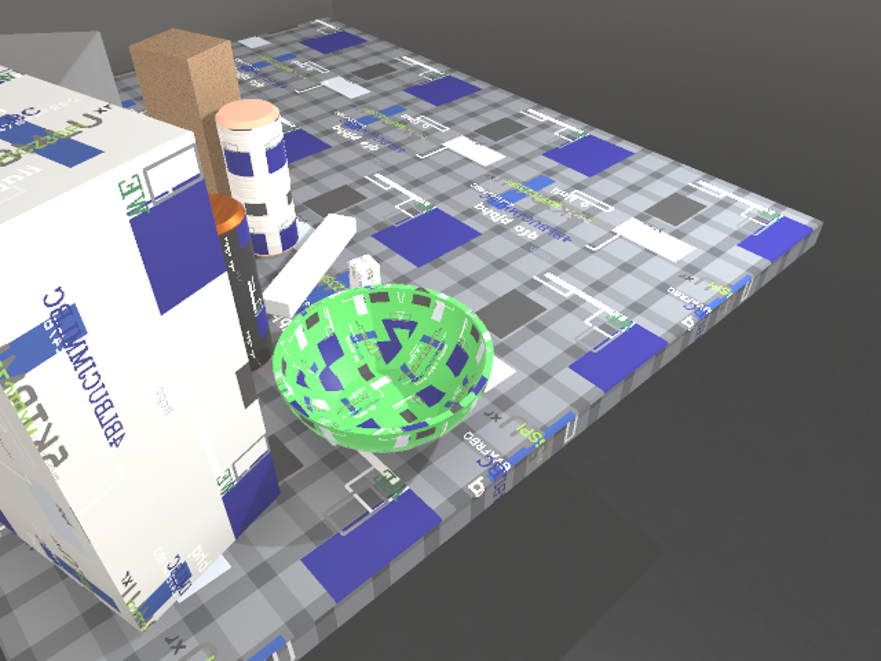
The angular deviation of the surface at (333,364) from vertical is 42 deg.
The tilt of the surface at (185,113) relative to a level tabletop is 90 deg.
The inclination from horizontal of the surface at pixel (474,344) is 71 deg.
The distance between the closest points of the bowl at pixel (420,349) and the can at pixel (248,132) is 145 mm.
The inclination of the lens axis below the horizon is 41 deg.
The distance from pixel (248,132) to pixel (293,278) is 125 mm.
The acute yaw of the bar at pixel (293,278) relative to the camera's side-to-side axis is 72 deg.
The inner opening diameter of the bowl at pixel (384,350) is 141 mm.
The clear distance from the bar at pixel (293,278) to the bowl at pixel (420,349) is 67 mm.
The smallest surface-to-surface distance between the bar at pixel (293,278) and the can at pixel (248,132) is 16 mm.
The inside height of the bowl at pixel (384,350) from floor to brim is 54 mm.
